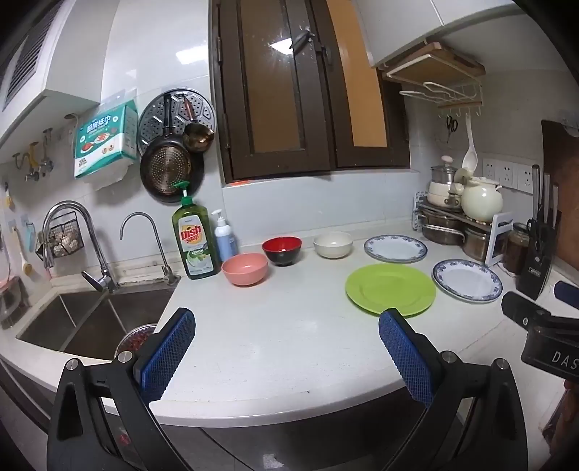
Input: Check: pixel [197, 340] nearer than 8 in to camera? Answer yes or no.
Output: no
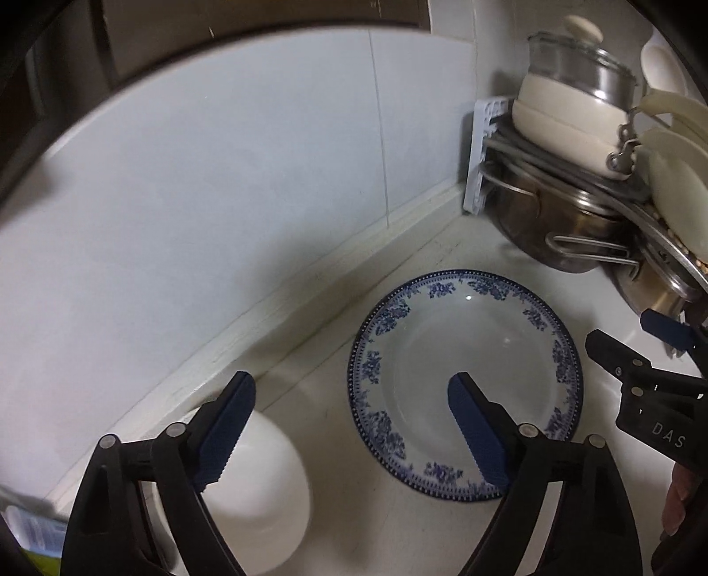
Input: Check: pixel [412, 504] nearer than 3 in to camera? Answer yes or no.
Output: no
